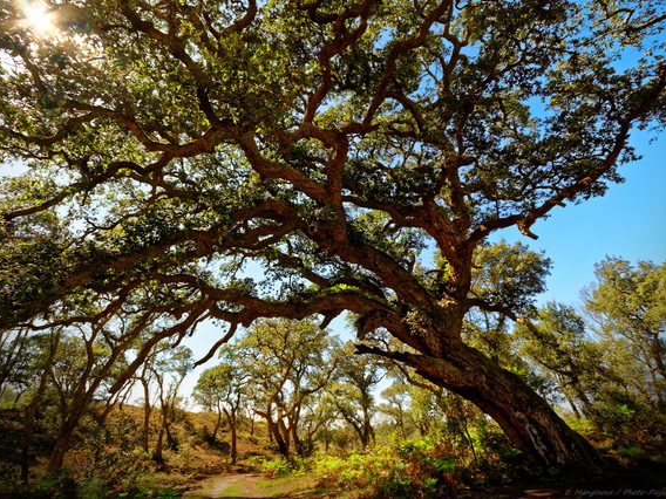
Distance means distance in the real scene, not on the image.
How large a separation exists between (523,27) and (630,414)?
10631mm

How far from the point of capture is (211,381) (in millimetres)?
24139

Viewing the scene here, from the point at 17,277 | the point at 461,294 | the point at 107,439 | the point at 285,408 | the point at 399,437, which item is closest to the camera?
the point at 17,277

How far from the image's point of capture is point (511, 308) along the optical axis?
9201 mm

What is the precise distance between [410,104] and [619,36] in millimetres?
5047

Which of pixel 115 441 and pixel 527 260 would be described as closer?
pixel 115 441

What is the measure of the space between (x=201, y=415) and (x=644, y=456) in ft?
164

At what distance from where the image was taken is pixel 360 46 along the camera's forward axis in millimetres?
8538

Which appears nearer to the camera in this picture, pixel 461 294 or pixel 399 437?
pixel 461 294

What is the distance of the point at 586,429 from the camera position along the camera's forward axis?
9.27 metres

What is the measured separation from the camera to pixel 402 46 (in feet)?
23.9

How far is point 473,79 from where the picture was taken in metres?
7.80

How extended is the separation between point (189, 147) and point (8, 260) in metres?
3.79

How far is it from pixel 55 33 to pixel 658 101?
12319 millimetres

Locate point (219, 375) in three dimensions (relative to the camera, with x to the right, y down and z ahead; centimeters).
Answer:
(-921, 1027, 2343)

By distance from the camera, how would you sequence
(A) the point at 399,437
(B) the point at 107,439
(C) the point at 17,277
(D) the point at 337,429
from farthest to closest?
(D) the point at 337,429 > (A) the point at 399,437 > (B) the point at 107,439 > (C) the point at 17,277

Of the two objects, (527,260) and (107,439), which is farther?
(527,260)

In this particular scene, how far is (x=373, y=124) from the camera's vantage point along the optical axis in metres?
8.76

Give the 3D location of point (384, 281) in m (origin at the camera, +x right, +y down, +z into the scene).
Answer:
(1.52, 0.96, 8.60)

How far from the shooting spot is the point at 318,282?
8489 mm

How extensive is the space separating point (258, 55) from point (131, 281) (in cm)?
561

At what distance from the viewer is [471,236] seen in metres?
8.70

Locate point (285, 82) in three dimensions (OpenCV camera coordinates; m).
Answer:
(-1.11, -3.93, 6.77)
